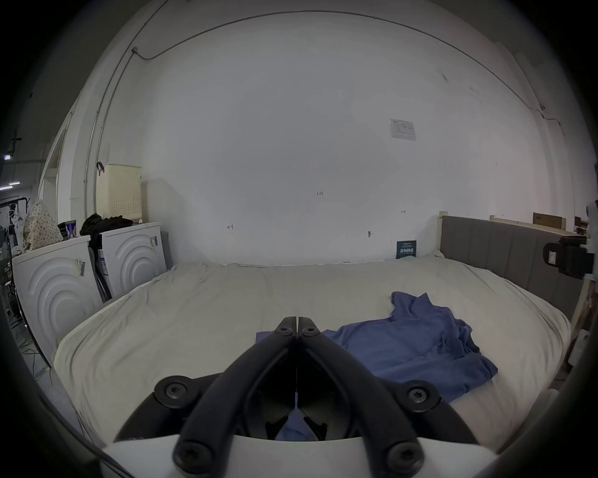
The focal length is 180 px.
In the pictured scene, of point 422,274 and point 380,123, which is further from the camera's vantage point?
point 380,123

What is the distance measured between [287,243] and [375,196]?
0.694 m

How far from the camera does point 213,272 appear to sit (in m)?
0.986

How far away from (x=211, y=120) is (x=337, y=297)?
1.477 meters

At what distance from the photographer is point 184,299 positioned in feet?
2.092

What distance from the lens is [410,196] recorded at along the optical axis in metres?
1.116

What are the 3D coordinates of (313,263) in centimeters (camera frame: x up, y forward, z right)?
(-16.1, 122.4, 9.8)

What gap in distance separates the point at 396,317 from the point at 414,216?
95.0 cm

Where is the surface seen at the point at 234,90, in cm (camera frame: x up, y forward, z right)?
(118.0, 101.1, -51.3)

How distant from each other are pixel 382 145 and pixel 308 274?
3.378 ft

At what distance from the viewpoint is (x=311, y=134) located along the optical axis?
107.5 centimetres

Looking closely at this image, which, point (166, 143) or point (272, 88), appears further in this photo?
point (166, 143)

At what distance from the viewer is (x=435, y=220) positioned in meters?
1.128

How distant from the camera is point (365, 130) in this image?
1050mm

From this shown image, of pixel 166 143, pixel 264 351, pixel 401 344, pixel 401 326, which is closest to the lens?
pixel 264 351

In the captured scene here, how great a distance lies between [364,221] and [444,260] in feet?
2.072

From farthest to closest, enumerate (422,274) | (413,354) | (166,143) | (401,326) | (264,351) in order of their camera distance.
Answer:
(166,143), (422,274), (401,326), (413,354), (264,351)

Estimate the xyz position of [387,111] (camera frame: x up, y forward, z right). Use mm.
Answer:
(978, 1004, 670)

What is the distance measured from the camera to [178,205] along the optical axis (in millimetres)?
1205

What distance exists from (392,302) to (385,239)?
2.301ft

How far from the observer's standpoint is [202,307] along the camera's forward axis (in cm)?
58.7

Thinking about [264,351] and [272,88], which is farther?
[272,88]

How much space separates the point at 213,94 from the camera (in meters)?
1.016
